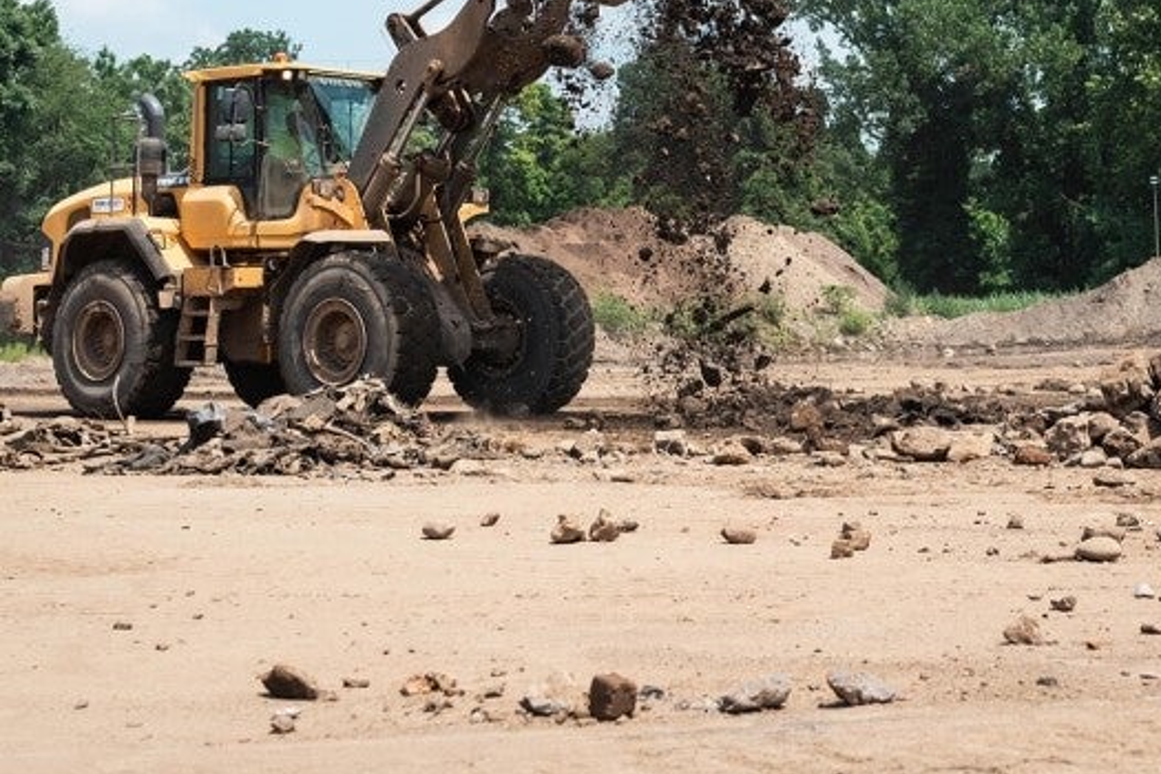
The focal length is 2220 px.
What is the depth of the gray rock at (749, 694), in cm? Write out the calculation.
Endpoints: (715, 703), (791, 692)
Physical size ≈ 24.0 cm
Size in pixels = sqrt((791 - 715)^2 + (703 - 692)^2) = 77 px
Distance from the camera = focal length * physical size / size in pixels = 2220 * 24.0 / 77 = 691.9 cm
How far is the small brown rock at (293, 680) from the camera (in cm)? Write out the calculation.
Endpoints: (260, 682), (317, 688)
Physical size ≈ 19.1 cm
Size in pixels = sqrt((317 - 260)^2 + (688 - 682)^2) = 57 px
Distance from the camera = focal length * physical size / size in pixels = 2220 * 19.1 / 57 = 743.9 cm
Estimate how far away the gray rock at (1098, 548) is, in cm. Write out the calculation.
Endpoints: (1074, 549), (1122, 549)
Physical size ≈ 22.2 cm
Size in pixels = 1122 - 1074 = 48 px
Distance from the camera = focal length * physical size / size in pixels = 2220 * 22.2 / 48 = 1026.8 cm
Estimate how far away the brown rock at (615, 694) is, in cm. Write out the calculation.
Endpoints: (587, 697), (638, 697)
Physical size ≈ 15.9 cm
Size in pixels = 638 - 587 = 51 px
Distance from the camera = focal length * physical size / size in pixels = 2220 * 15.9 / 51 = 692.1 cm
